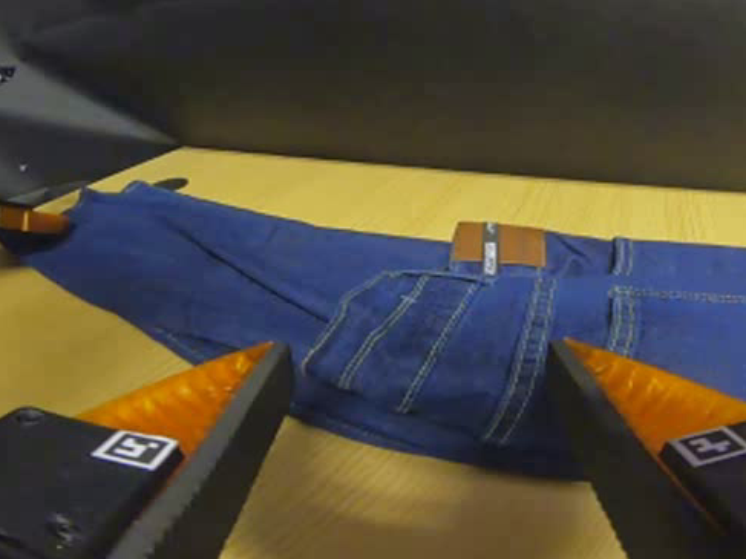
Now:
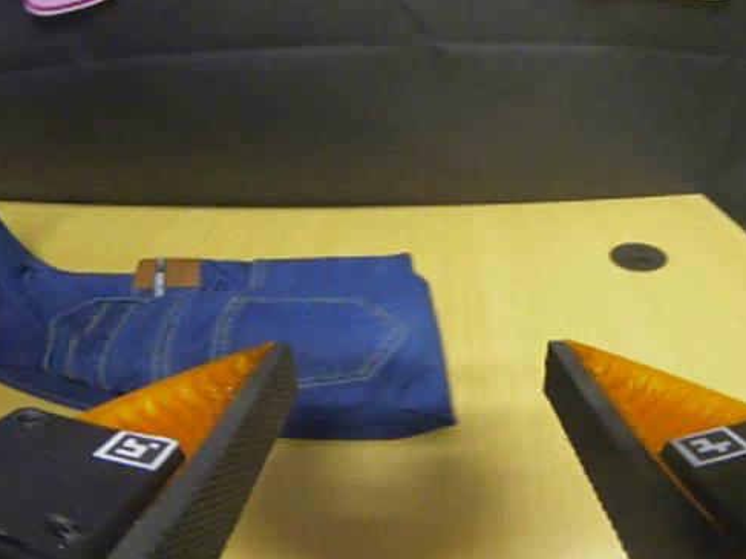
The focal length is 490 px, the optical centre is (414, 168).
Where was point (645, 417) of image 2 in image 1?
on the gripper
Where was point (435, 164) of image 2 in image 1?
out of view
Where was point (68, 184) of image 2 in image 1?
[352, 125]
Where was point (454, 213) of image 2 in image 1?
out of view
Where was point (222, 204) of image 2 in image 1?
[559, 167]
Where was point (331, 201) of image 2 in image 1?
[692, 177]
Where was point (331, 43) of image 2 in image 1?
out of view
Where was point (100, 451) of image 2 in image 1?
on the gripper
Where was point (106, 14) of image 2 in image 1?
out of view
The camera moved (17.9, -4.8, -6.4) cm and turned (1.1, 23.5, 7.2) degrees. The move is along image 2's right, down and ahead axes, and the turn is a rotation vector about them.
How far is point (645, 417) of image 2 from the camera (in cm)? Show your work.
Same point in image 1: it moves with the camera, so can't triangulate
Depth ≈ 9.3 cm
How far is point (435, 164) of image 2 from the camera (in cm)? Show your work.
Same point in image 1: out of view, so can't triangulate
Depth ≈ 54.2 cm
